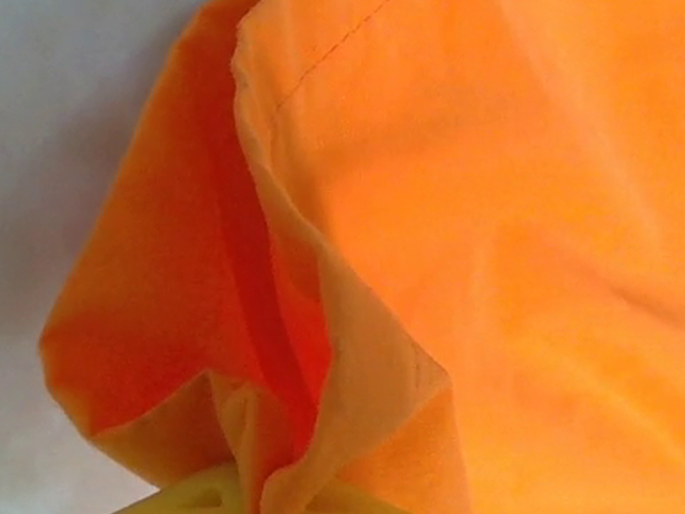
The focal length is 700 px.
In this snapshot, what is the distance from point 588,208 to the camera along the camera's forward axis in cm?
20.2

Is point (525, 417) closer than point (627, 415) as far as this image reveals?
Yes

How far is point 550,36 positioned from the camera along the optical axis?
0.186m

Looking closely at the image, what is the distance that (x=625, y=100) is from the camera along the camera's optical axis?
212mm

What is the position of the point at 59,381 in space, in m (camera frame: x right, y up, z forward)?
(-0.047, -0.021, 0.113)

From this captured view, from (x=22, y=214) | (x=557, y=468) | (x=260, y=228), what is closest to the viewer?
(x=22, y=214)

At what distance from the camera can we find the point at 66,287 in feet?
0.372

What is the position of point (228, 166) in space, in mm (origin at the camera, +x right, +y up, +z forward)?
(-21, 17, 128)

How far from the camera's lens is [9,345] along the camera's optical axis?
0.110 meters

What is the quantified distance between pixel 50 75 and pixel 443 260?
0.335 feet

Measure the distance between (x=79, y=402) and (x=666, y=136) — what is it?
190mm

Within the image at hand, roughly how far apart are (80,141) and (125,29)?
0.069 ft

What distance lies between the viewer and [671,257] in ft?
0.753

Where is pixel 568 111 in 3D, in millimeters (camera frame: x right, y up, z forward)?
(59, 38, 191)

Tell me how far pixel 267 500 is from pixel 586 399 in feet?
0.541

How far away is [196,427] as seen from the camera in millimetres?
98

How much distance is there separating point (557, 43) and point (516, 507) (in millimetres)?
128

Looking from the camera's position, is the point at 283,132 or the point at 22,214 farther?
the point at 283,132

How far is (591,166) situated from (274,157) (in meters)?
0.101

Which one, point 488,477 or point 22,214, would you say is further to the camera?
point 488,477

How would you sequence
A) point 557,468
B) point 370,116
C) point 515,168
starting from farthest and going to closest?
point 557,468 → point 515,168 → point 370,116

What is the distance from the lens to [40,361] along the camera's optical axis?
113mm

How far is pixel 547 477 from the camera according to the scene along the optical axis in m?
0.212
